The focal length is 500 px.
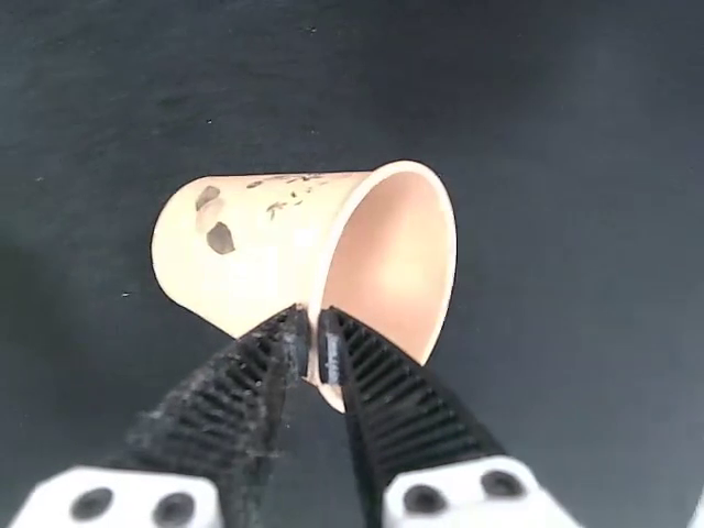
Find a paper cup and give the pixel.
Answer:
[276,248]

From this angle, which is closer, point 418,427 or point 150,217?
point 418,427

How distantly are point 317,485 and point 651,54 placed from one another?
324 mm

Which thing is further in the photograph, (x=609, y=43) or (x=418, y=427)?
(x=609, y=43)

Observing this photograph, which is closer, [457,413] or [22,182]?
[457,413]

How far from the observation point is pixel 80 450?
27.9 centimetres

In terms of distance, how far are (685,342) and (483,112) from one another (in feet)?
0.825

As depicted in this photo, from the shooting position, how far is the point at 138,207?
22.8 cm

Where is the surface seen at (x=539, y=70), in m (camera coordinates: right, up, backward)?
(0.095, 0.091, -0.246)

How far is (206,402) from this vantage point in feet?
0.324

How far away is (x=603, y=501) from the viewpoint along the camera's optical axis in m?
0.440

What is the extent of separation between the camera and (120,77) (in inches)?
7.99

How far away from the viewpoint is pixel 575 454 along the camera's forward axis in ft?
1.307

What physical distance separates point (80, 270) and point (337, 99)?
0.143m

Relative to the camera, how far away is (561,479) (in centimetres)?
40.7

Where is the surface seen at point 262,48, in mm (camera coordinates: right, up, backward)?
(-35, 88, -210)

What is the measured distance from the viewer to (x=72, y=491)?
0.075 metres

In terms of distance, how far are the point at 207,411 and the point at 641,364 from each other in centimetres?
36.6
